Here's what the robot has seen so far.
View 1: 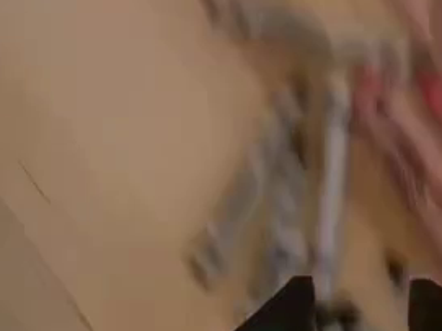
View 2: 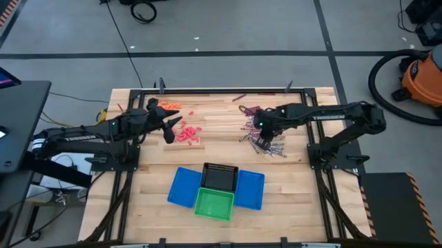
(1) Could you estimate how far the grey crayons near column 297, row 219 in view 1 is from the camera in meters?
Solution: 0.213
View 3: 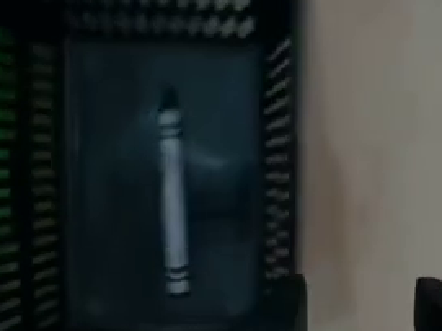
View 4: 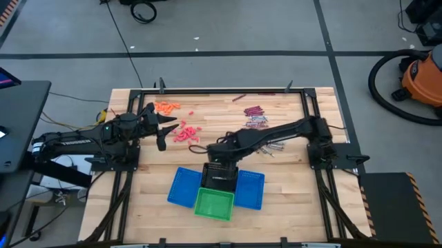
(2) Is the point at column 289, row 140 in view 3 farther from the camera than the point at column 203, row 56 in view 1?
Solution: No.
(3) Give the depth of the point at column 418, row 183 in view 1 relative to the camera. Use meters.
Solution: 0.206
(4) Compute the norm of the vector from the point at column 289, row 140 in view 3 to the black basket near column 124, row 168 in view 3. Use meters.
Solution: 0.081
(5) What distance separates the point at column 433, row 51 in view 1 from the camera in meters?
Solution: 0.206
